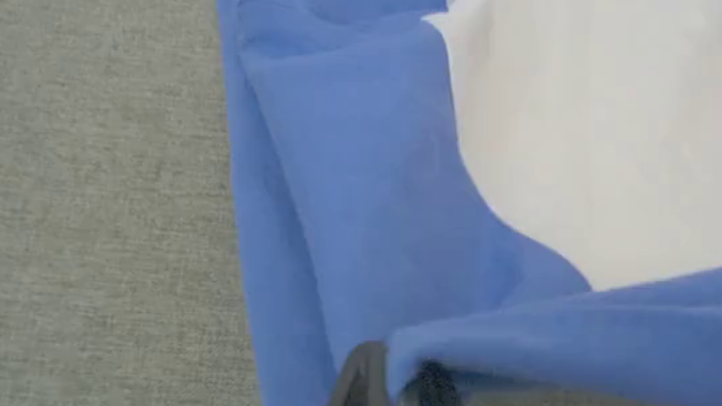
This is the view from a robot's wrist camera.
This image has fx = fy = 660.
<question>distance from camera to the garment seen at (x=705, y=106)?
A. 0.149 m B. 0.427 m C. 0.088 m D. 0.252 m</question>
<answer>D.</answer>
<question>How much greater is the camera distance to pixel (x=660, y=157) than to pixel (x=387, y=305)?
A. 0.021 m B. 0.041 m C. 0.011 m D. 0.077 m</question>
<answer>D.</answer>
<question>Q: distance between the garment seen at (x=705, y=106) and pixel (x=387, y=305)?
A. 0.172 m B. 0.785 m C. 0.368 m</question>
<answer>A.</answer>
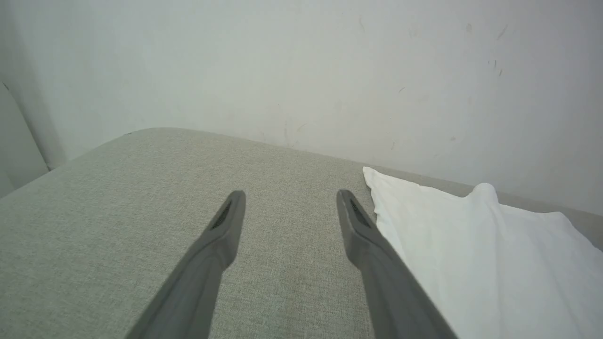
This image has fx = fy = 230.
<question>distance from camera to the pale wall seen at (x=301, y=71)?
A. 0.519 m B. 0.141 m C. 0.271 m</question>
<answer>A.</answer>
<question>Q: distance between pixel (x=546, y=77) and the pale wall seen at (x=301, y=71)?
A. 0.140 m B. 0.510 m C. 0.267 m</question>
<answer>B.</answer>
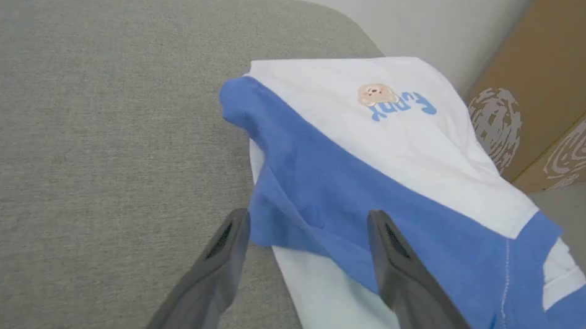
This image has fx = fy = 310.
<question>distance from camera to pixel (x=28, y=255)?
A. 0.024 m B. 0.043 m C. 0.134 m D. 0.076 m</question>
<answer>C.</answer>
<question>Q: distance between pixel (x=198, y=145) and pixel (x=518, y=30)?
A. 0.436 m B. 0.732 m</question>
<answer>B.</answer>
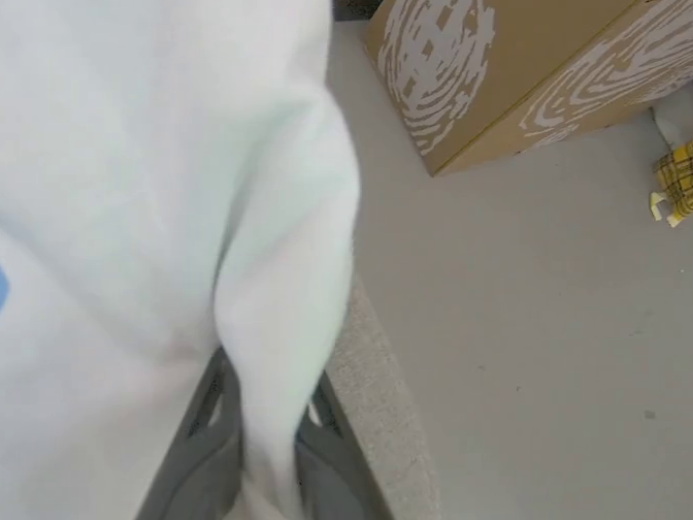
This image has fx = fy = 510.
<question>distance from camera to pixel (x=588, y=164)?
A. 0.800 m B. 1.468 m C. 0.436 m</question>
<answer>A.</answer>
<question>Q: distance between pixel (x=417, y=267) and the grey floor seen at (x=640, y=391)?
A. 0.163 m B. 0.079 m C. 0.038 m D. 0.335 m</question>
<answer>D.</answer>
